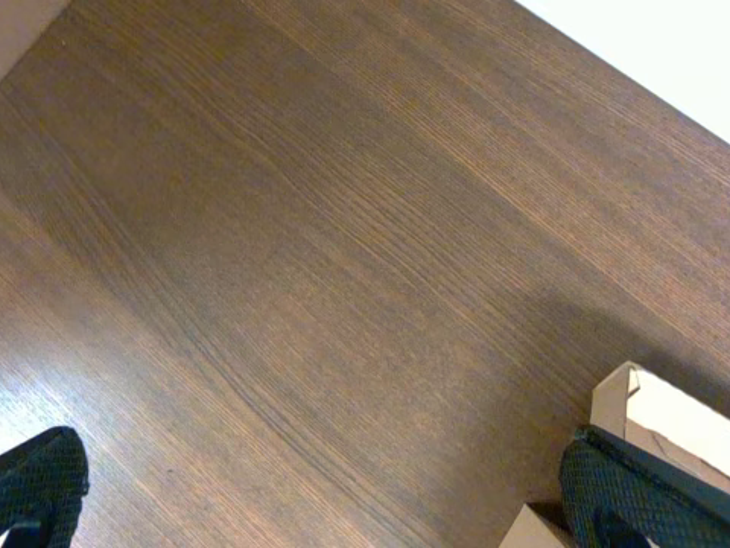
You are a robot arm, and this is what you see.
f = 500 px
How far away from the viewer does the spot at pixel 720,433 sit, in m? 0.361 m.
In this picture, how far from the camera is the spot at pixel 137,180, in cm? 43.3 cm.
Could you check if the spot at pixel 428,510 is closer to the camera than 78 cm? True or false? True.
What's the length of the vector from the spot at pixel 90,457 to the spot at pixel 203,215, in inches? 8.9 in.
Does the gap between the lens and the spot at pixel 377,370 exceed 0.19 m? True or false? True.
